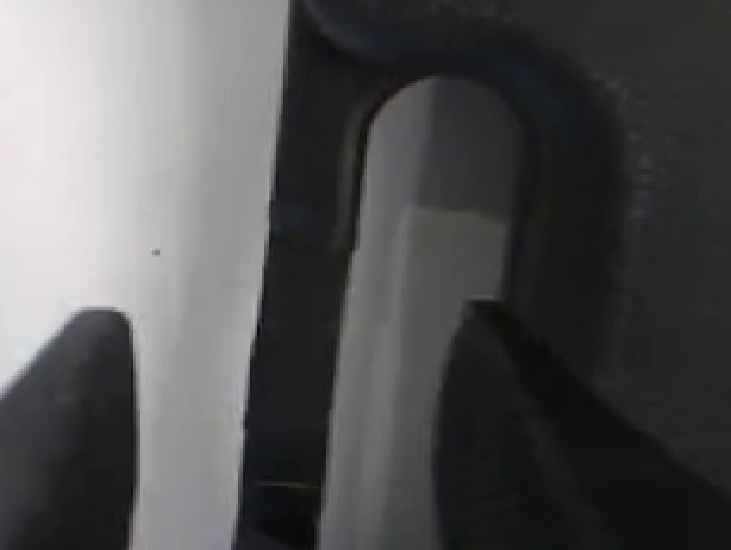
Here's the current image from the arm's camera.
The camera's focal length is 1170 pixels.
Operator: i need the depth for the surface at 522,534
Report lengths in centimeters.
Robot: It's roughly 9.4 cm from the lens.
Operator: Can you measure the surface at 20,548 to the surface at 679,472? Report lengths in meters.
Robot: Around 0.046 m.
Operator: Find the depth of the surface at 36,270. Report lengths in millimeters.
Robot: It's about 241 mm away.
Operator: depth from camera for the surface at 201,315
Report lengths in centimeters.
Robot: It's about 24.1 cm away.
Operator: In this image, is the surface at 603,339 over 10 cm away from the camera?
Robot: yes
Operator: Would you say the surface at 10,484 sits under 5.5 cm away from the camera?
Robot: no
